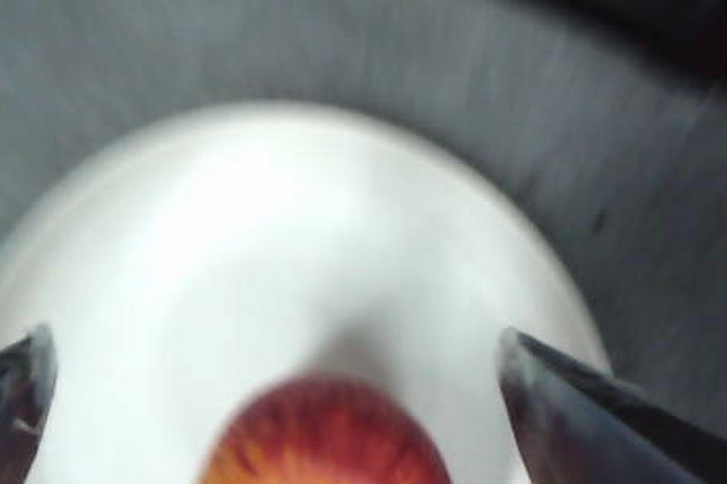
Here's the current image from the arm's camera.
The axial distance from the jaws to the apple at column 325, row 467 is fourteen millimetres.
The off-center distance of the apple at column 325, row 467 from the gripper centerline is ten millimetres to the right.
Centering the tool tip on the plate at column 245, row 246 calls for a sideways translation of twelve millimetres to the left.
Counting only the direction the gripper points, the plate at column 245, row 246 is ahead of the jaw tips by one hundred five millimetres.
